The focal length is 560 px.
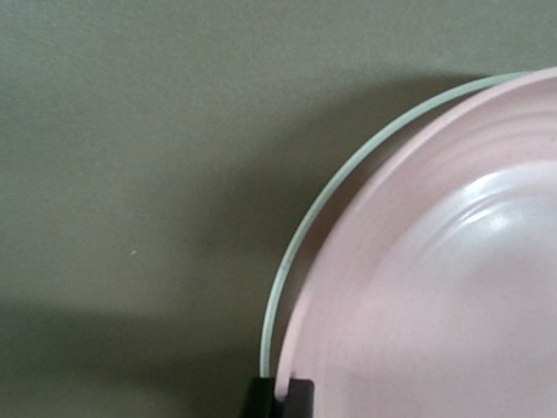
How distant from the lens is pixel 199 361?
0.664 ft

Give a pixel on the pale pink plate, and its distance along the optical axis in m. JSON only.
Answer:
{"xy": [540, 315], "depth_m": 0.199}

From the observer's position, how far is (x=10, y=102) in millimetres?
181

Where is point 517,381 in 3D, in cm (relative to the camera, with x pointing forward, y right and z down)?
(20.2, 9.0, 6.5)

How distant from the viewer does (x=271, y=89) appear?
0.190 metres

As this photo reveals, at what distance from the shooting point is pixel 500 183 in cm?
18.4

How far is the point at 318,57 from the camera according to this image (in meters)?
0.191

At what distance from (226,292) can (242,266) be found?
1.1 cm

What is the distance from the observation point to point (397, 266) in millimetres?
184

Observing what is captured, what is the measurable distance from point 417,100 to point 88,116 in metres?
0.113

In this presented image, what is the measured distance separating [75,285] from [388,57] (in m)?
0.134

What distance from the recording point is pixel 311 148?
0.195 meters

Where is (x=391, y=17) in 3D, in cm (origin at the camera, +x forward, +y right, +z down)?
(19.2, 3.9, -6.6)

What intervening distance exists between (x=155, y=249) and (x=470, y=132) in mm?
112

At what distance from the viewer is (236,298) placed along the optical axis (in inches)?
7.90
